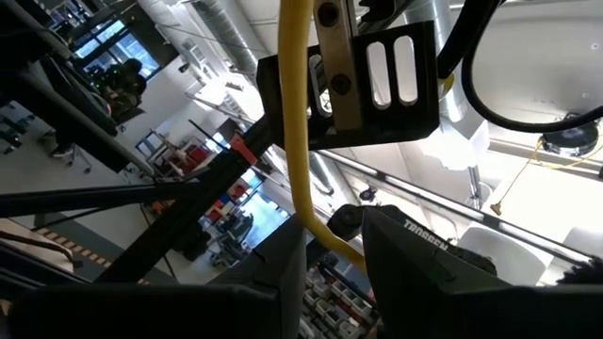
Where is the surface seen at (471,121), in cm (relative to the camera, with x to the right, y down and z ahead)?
(145.8, -44.7, 264.0)

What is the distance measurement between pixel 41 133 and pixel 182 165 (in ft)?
5.537

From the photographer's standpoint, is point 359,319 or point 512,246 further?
point 359,319

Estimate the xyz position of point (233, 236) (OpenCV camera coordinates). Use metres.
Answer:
(-1.081, 0.985, 4.655)

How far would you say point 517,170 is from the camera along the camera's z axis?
2.892 metres

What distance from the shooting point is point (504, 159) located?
2946 millimetres

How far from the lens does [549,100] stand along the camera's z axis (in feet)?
7.538

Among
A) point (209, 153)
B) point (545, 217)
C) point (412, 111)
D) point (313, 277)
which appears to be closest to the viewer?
point (412, 111)

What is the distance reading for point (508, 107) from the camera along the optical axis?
259.4 cm

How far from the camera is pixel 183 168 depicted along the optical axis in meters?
4.579

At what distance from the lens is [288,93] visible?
2.96 inches

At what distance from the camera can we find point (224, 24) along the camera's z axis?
4.252 m

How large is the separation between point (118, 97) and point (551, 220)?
14.846 feet

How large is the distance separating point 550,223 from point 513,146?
769 millimetres

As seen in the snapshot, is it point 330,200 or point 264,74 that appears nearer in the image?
point 264,74

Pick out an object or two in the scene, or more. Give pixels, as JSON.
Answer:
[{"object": "yellow cord", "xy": [301, 112]}]

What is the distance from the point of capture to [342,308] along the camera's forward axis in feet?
10.444

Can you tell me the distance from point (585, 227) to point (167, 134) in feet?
16.336
